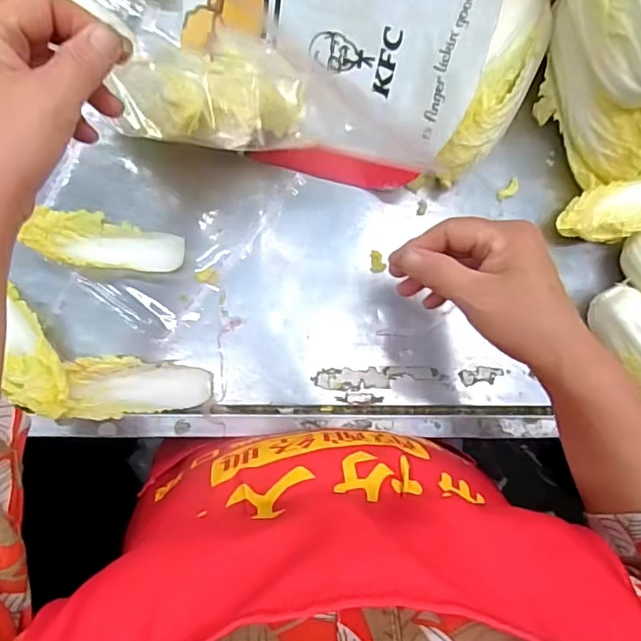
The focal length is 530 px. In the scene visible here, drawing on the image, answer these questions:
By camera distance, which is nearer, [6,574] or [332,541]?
[332,541]

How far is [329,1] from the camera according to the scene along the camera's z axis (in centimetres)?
46.2

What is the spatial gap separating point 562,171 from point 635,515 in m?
0.32

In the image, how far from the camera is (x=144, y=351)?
457 millimetres

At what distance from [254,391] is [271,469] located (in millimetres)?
145

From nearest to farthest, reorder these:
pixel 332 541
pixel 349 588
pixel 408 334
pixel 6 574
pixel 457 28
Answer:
pixel 349 588
pixel 332 541
pixel 6 574
pixel 457 28
pixel 408 334

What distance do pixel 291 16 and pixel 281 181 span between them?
12.9 cm

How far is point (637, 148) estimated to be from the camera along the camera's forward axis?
44.3 cm

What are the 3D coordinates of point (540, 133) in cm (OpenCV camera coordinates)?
(19.0, -15.8, 49.7)

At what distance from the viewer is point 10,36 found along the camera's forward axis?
265 millimetres

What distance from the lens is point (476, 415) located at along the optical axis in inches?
17.72

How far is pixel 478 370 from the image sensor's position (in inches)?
18.80

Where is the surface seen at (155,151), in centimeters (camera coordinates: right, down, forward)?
(-14.3, -14.2, 47.8)

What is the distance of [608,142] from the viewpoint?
453 mm

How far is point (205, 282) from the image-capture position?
46.4 centimetres

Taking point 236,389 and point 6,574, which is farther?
point 236,389

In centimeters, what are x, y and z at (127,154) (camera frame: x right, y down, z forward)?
(-16.6, -13.8, 47.3)

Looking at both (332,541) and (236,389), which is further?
(236,389)

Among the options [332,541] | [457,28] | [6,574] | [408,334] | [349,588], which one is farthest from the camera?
[408,334]

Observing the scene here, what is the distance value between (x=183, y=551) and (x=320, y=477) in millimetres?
109

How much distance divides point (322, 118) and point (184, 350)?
235 millimetres

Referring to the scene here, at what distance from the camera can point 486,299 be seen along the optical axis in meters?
0.33

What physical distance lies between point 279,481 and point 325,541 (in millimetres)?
112
